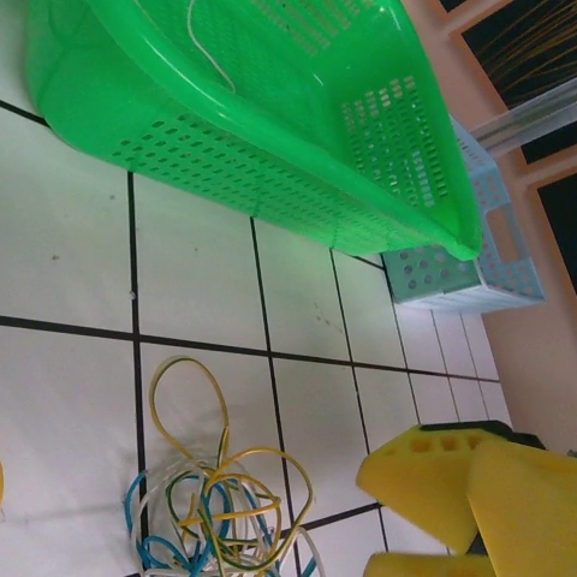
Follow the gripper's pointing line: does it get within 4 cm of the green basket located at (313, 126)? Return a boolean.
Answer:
false
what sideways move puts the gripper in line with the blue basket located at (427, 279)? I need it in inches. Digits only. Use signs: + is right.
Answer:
7.1
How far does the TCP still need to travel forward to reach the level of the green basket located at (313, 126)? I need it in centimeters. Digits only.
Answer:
38.5
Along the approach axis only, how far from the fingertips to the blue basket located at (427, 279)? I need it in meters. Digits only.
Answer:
0.325
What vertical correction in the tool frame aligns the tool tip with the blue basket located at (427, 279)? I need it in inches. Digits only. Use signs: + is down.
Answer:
4.3
